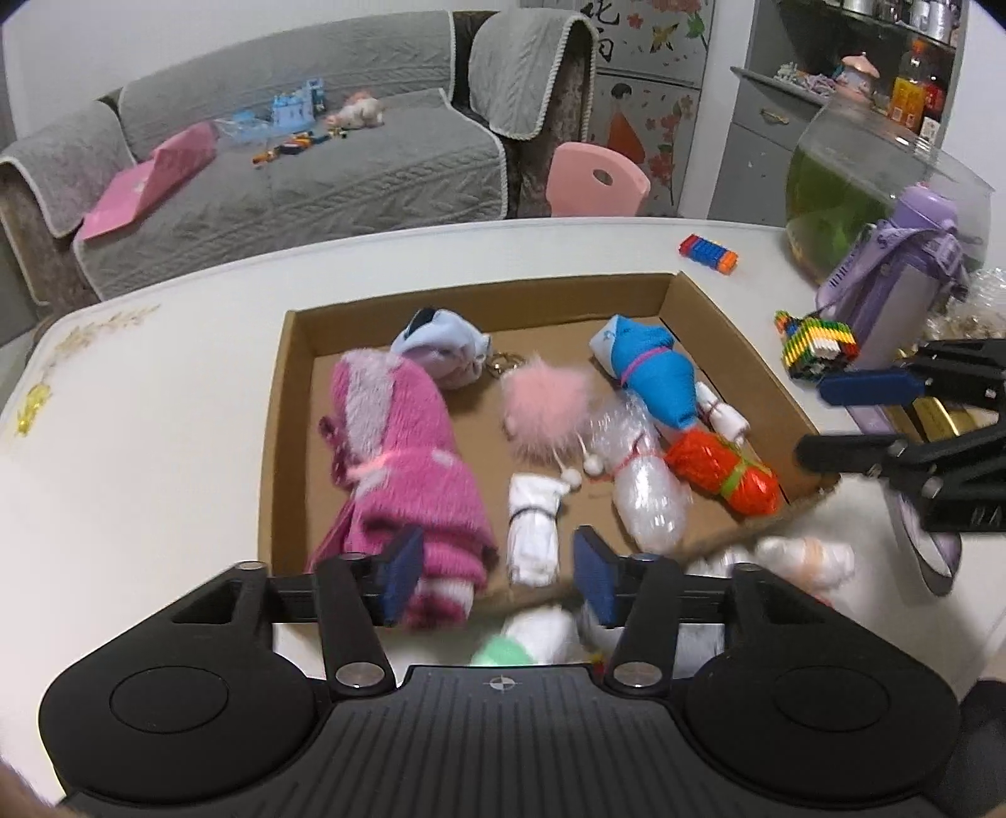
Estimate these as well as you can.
Question: is the pale pink plush at 546,401 thinner than 0.03 m across
Reply YES or NO.
Answer: NO

Question: What's the depth to the shallow cardboard box at 550,316 (m)? Leave out the unit.
Answer: 0.374

Question: How do the pale pink plush at 546,401 and the magenta knitted toy at 389,433 compare, which is closer to the camera?
Answer: magenta knitted toy

Question: Depth reading at the fishbowl at 854,160 (m)? Leave out the unit.
Answer: 0.343

